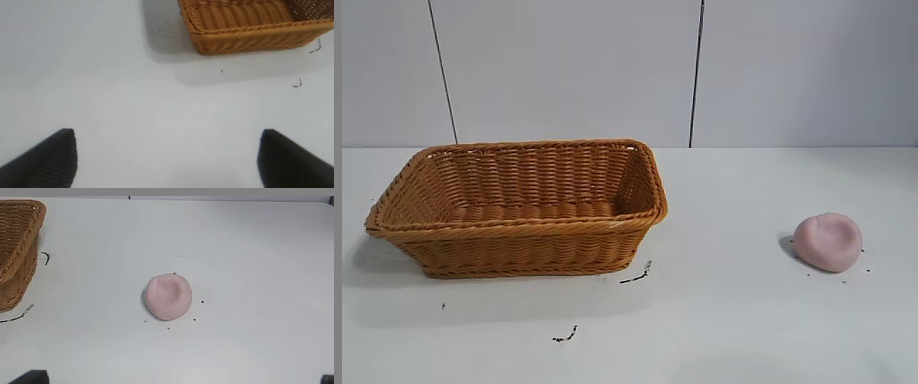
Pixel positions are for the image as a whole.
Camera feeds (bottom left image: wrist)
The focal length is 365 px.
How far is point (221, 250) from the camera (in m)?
0.602
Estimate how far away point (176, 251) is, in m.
0.599
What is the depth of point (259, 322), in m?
0.484
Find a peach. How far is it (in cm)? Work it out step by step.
Position in the image: (166, 296)
Opposite edges: (150, 314), (185, 279)
Span in pixels = sqrt((185 - 150)^2 + (314 - 279)^2) = 49 px
Actual span: about 6.9 cm
Depth = focal length * actual span / span in pixels = 365 * 6.9 / 49 = 51.4 cm
